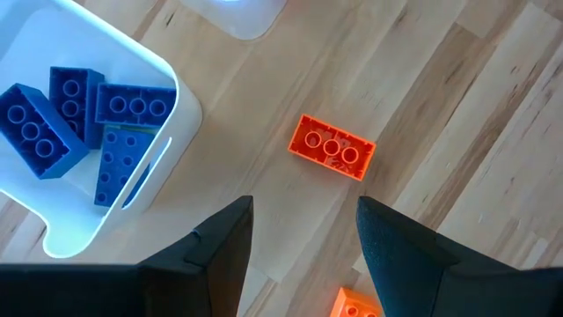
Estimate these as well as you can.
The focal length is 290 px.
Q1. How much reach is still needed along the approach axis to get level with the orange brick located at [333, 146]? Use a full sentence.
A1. The axial distance from the jaws to the orange brick located at [333, 146] is 13 cm.

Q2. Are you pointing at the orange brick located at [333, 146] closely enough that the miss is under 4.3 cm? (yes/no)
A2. yes

